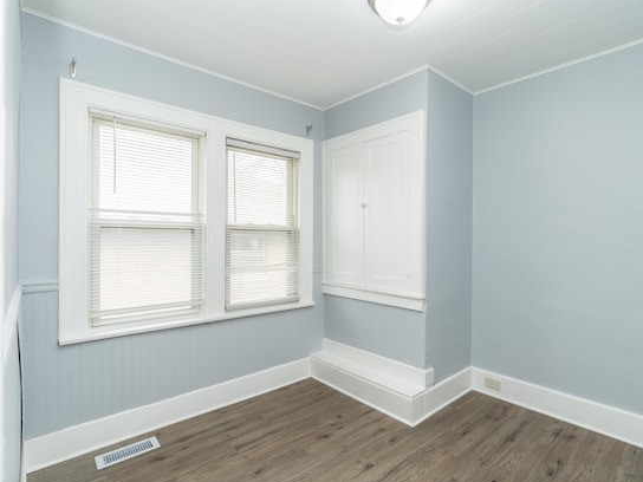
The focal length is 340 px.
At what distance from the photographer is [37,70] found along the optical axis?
7.12 ft

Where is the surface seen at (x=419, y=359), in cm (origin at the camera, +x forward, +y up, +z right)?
(271, -95, 78)

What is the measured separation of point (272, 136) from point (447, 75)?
159 cm

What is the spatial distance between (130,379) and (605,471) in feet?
10.1

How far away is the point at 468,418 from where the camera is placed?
2.58 metres

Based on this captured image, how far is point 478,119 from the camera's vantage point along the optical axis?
3086 millimetres

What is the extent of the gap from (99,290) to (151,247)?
0.43 meters

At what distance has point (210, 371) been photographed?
284 cm

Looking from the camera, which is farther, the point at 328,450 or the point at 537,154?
the point at 537,154

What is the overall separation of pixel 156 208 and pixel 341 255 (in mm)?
1646

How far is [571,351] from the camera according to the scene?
251 centimetres

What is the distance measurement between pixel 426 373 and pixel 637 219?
183 cm

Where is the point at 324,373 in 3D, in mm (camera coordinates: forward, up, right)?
(3275, -1260, 36)

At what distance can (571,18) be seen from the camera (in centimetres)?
201

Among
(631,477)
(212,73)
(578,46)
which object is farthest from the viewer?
(212,73)

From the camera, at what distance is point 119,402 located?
7.99 feet

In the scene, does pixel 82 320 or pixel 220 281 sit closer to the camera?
pixel 82 320

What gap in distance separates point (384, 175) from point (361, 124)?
0.59 meters

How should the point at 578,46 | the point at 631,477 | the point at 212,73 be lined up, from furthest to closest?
1. the point at 212,73
2. the point at 578,46
3. the point at 631,477

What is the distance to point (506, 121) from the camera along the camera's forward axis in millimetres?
2886

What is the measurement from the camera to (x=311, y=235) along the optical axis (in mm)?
3474

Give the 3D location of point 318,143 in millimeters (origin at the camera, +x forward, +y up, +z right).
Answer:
(3544, 1001, -22)
